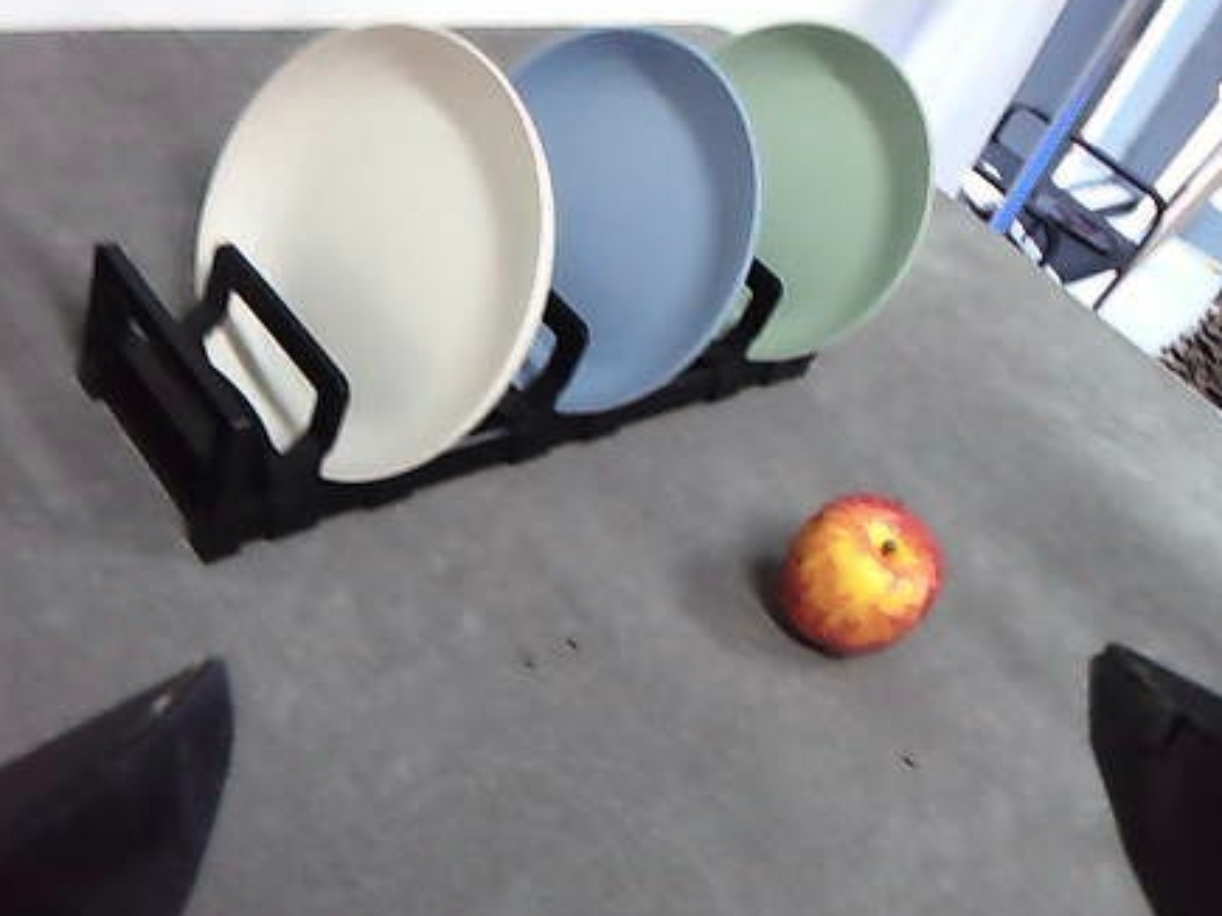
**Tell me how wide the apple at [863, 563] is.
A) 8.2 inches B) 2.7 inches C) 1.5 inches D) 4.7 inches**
B

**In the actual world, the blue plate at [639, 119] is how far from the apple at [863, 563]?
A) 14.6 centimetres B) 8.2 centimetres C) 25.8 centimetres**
C

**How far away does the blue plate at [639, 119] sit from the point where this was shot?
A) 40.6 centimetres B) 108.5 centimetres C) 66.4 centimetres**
C

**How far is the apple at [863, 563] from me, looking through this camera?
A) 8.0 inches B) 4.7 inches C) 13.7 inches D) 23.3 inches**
D

